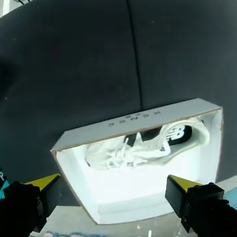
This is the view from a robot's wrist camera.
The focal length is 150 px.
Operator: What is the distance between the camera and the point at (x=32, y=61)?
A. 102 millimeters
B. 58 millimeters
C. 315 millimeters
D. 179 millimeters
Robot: C
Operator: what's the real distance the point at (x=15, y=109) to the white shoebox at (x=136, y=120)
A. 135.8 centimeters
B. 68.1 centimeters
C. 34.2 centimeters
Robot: C
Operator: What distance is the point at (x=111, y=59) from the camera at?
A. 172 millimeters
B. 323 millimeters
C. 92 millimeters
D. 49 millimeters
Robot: B
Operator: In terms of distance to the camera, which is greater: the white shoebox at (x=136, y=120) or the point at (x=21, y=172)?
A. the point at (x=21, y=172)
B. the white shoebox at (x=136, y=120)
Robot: A
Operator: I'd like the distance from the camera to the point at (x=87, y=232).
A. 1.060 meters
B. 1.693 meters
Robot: B
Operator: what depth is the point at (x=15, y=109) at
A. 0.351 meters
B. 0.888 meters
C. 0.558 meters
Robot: A
